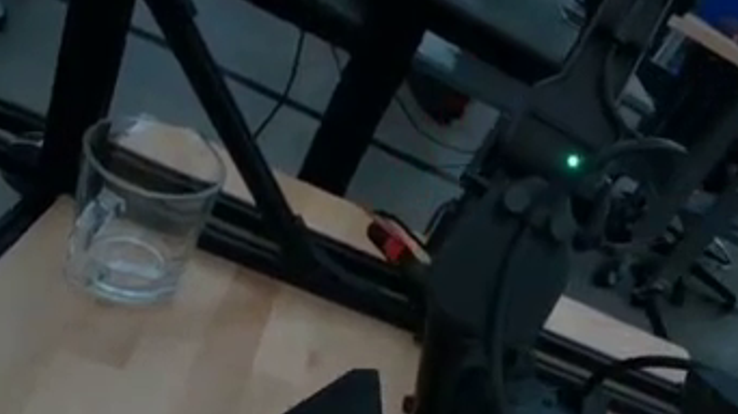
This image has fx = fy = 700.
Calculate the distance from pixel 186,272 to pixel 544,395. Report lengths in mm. About 390 mm.
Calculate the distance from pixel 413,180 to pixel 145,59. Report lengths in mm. About 1009 mm.
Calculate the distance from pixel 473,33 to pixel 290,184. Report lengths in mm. About 346 mm.
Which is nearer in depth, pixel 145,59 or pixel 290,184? Pixel 290,184.
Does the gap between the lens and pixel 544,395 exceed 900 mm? No.
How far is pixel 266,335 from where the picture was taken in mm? About 621 mm.
